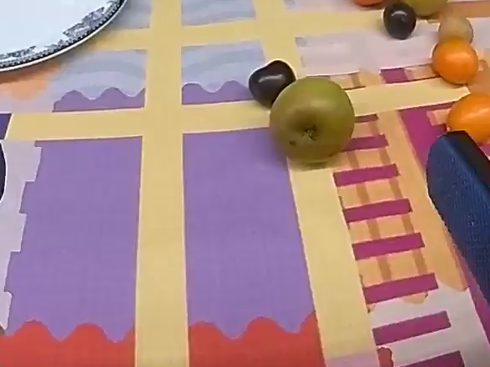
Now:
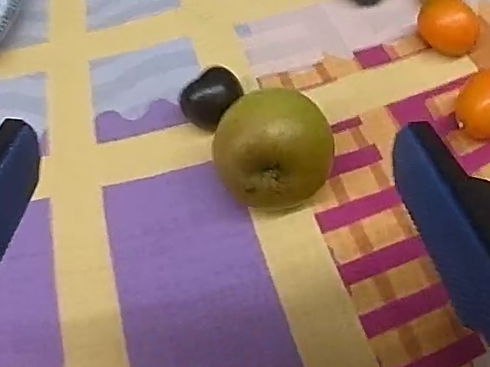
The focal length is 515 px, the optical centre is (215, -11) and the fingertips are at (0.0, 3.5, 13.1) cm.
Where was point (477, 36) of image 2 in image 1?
[476, 72]
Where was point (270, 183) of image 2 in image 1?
[307, 140]
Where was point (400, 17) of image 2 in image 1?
[421, 50]
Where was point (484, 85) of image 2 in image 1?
[470, 104]
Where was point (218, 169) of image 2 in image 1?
[271, 132]
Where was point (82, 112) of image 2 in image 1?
[172, 81]
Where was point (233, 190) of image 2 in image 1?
[279, 146]
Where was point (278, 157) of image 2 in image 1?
[315, 121]
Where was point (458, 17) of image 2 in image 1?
[462, 56]
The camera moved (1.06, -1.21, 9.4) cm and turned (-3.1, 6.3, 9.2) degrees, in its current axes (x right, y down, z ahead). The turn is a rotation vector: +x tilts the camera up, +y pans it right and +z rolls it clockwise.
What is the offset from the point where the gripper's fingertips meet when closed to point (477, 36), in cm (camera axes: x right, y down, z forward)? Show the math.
Same point in image 1: (476, 72)
Lens distortion: too large to triangulate
Depth ≈ 24.7 cm
Right of the camera ≈ 13.9 cm
Down from the camera ≈ 2.5 cm
Offset = (right, down, depth) − fingertips = (13.9, 2.5, 24.7) − (0.0, 3.5, 13.1) = (13.9, -1.0, 11.6) cm
Between the fingers? no
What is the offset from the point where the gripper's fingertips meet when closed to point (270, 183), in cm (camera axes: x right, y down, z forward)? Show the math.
Same point in image 1: (307, 140)
Lens distortion: noticeable, but triangulation still works here
With the camera's turn undone = (307, 140) rotated by (3.1, -6.3, -9.2) degrees = (269, 97)
Disparity in y = 97 − 183 = -86 px
Pixels from centre = 97 − (-11) = 108 px
Depth = (focal length × move down − pixels from centre × move ahead) / disparity = (515 × (-1.21) − 108 × 9.4) / (-86) = (-623.15 − 1015.2) / (-86) = -1638.35 / (-86) = 19.1 cm
Right of the camera ≈ 2.2 cm
Down from the camera ≈ 7.6 cm
Offset = (right, down, depth) − fingertips = (2.2, 7.6, 19.1) − (0.0, 3.5, 13.1) = (2.2, 4.1, 6.0) cm
Between the fingers? no
